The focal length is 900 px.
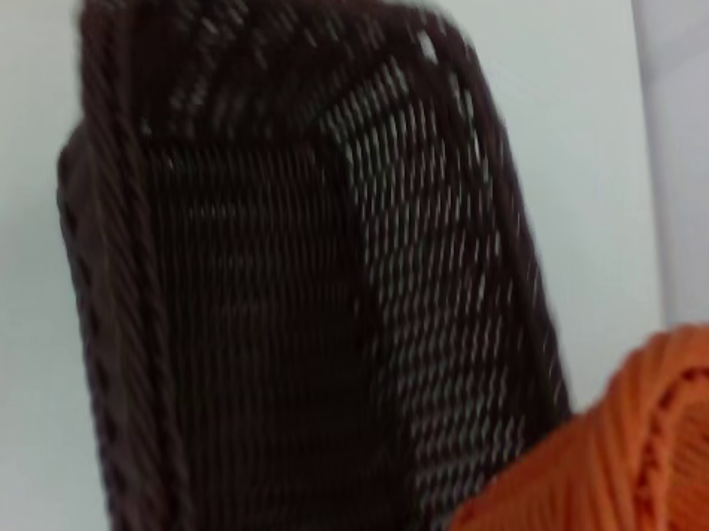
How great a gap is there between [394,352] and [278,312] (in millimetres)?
65

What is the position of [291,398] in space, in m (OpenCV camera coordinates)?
(-0.029, 0.063, 0.423)

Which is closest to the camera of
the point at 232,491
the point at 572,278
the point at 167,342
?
the point at 167,342

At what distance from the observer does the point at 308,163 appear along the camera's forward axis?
18.43 inches

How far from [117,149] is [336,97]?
7.02 inches

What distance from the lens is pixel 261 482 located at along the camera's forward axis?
1.317 ft

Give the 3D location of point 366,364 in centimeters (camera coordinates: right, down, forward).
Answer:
(0.6, 5.0, 45.6)

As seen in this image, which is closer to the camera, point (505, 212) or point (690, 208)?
point (505, 212)

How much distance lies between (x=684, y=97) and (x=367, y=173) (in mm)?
320

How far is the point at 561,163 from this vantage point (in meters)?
0.61

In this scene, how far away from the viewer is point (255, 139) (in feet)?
1.48

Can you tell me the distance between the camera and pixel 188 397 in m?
0.39

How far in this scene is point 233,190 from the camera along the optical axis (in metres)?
0.43

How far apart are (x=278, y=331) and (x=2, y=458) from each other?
0.14 metres

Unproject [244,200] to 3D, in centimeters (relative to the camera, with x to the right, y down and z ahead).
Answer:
(-5.4, -3.2, 43.7)

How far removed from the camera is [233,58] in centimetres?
39.2

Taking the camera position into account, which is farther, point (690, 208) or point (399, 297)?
point (690, 208)

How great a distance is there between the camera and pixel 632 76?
0.70m

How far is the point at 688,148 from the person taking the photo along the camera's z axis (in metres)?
0.67

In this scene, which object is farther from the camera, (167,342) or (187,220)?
(187,220)

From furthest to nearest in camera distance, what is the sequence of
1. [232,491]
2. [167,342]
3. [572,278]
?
1. [572,278]
2. [232,491]
3. [167,342]

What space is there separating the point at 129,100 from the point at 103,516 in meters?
0.17

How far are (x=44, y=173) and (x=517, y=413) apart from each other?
9.08 inches
